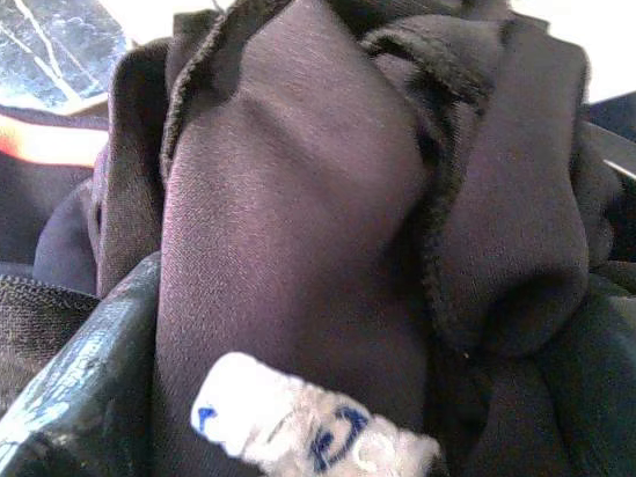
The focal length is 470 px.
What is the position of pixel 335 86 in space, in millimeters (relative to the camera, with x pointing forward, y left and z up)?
(76, -3, 25)

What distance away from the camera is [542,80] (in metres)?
0.076

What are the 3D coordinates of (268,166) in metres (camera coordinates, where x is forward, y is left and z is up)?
(0.073, 0.008, 0.011)

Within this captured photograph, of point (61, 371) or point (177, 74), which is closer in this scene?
point (61, 371)

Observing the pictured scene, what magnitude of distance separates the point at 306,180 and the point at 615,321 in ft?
0.164

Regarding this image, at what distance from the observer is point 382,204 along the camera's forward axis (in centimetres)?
7.1

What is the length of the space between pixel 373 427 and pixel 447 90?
0.176ft

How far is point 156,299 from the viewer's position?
0.077 m

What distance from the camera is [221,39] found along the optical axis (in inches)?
3.27

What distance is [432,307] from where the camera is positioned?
7.5cm

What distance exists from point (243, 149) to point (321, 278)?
0.080 feet

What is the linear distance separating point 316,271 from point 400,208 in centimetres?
1.6

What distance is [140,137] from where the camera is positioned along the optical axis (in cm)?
9.3

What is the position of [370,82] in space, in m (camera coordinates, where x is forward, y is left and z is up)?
(0.076, -0.008, 0.025)

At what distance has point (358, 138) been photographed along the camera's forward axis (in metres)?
0.072

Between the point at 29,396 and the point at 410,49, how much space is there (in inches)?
2.93

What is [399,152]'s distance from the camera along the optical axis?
0.237 ft

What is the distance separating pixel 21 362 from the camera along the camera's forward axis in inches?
3.60
